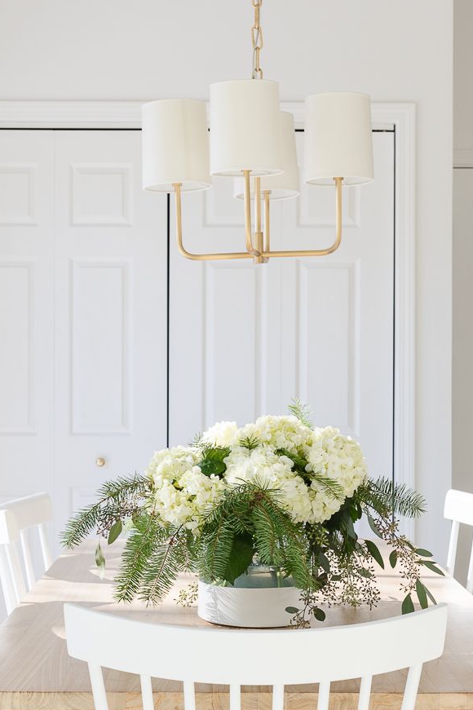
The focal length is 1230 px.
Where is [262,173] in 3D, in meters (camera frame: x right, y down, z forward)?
(0.05, -0.32, 2.27)

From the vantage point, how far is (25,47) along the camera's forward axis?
4.20 m

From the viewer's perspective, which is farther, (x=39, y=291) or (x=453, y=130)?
(x=453, y=130)

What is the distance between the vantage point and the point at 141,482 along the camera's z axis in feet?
6.58

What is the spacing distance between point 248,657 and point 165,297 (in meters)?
2.84

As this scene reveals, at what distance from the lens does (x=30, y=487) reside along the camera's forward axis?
4142 mm

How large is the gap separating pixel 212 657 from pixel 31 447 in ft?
9.29

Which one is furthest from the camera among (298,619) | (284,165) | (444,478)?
(444,478)

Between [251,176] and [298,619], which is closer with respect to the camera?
[298,619]

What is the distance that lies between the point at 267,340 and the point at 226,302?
188 millimetres

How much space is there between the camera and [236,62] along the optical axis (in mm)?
4200

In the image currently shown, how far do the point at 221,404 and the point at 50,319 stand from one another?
0.65 meters

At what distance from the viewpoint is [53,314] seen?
4187 millimetres

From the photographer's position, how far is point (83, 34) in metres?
4.20

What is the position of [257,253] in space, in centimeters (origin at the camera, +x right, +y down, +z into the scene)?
(4, -20, 245)

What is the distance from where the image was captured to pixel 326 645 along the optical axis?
1426 millimetres

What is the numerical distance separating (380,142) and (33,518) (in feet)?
6.25

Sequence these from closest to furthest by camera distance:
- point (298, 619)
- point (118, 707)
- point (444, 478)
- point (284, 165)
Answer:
1. point (118, 707)
2. point (298, 619)
3. point (284, 165)
4. point (444, 478)

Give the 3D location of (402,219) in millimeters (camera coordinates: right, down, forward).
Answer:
(549, -444, 4189)

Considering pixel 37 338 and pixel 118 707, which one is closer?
pixel 118 707

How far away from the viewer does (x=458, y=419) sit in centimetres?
529

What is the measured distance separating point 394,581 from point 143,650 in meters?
1.19

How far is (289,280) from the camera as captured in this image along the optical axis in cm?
419
